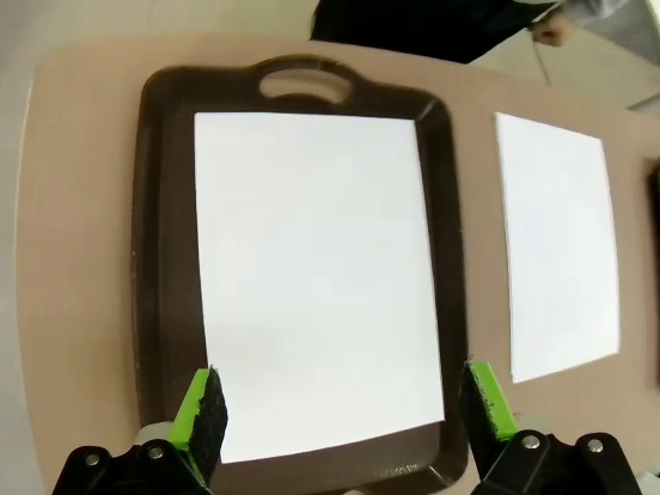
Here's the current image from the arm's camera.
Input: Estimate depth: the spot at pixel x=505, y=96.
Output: The depth is 470 mm.
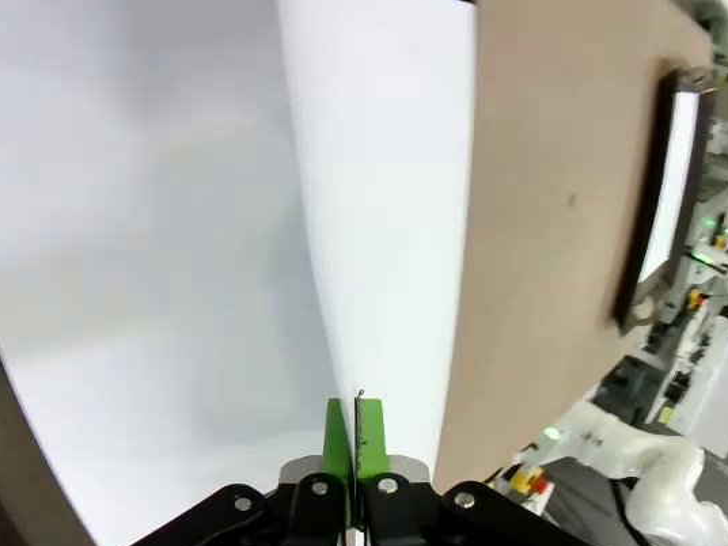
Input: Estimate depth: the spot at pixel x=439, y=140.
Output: The depth is 277 mm.
